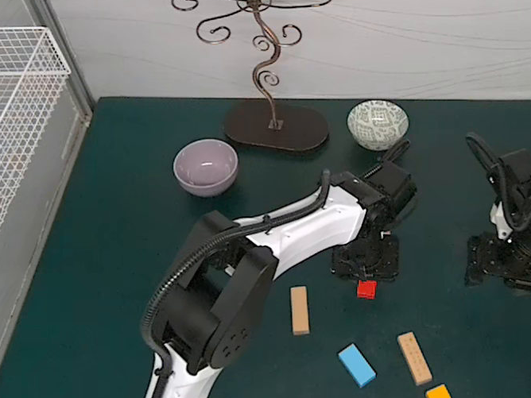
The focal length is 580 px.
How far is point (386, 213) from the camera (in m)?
0.750
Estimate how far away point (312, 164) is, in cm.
114.4
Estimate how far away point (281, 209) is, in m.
0.636
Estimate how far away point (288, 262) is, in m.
0.583
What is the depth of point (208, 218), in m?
0.584
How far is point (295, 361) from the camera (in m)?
0.893
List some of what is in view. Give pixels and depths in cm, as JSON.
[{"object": "right natural wood block", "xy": [420, 373], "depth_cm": 86.4}, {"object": "patterned white green bowl", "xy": [376, 125], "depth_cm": 118.9}, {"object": "blue block", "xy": [358, 367], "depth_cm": 87.2}, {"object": "purple bowl", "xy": [206, 166], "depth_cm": 109.1}, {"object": "brown metal jewelry stand", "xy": [298, 128], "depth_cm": 117.9}]
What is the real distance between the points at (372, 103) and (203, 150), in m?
0.348
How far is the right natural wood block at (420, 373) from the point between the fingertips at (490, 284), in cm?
16.9
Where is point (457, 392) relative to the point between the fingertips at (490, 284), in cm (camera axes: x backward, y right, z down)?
2.1, -5.5, 15.5
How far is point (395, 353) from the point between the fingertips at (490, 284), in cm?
18.1
